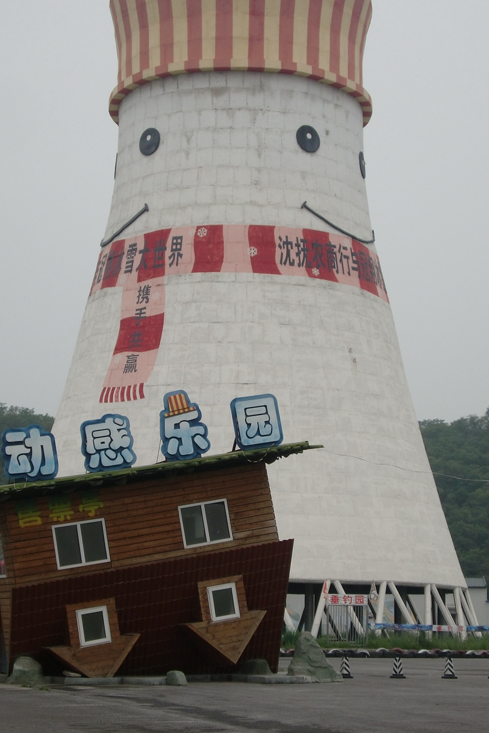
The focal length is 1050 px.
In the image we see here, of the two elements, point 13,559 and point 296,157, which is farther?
point 296,157

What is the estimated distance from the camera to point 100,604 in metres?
24.3

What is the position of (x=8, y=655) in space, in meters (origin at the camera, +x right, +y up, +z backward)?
(-5.35, -6.55, -23.65)

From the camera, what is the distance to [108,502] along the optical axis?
82.6 feet

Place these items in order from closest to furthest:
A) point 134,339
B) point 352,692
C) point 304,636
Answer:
point 352,692 < point 304,636 < point 134,339

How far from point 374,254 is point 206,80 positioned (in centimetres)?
981

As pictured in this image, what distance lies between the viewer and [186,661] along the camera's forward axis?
25253 millimetres

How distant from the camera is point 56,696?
775 inches

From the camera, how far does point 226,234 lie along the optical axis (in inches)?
1571

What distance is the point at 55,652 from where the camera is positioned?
2356 cm

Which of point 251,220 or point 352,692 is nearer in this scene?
point 352,692

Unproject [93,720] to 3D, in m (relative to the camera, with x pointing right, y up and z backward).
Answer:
(-2.22, -5.19, -15.29)

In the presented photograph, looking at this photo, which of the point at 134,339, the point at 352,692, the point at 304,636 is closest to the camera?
the point at 352,692

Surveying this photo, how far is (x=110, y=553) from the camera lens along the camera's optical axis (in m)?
24.9

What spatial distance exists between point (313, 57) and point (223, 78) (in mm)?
3699

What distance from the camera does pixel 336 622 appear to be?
130ft

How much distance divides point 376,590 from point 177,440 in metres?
13.6

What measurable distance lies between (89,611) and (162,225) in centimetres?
2005

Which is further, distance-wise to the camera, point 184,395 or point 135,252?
point 135,252

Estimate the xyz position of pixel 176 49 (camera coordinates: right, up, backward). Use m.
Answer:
(-2.69, 12.61, -42.19)

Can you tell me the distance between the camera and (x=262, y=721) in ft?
50.7

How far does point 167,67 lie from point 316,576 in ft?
68.7

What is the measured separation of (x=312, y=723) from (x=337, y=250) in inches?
1098
